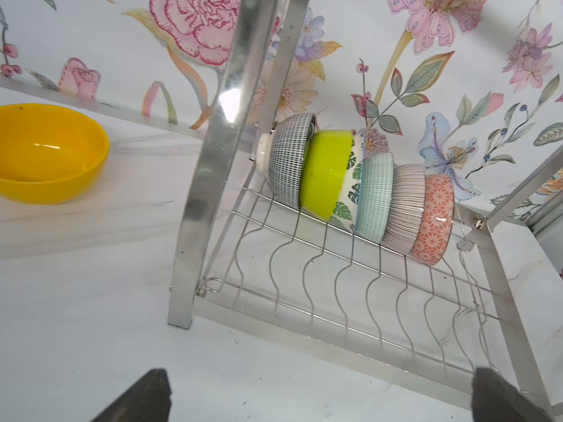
Want the yellow bowl at (31, 149) farther from the image centre? Push it from which side, right or left? right
Moving sideways at a steady speed, the yellow bowl at (31, 149) would exit the picture quickest by heading which way, right or left? left
